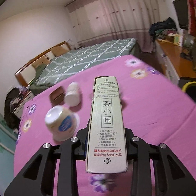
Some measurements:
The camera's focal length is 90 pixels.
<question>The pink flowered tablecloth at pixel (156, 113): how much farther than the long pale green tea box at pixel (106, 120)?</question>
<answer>Looks like 3.5 inches.</answer>
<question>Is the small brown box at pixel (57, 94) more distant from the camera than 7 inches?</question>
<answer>yes</answer>
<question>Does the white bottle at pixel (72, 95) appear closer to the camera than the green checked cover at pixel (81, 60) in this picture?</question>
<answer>yes</answer>
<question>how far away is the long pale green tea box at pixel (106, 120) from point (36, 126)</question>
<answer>Around 12.2 inches, point to point.</answer>
